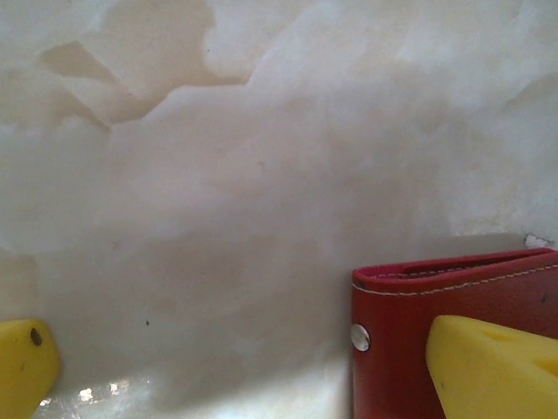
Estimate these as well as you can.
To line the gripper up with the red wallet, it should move 7.0 cm right and 0.6 cm up.
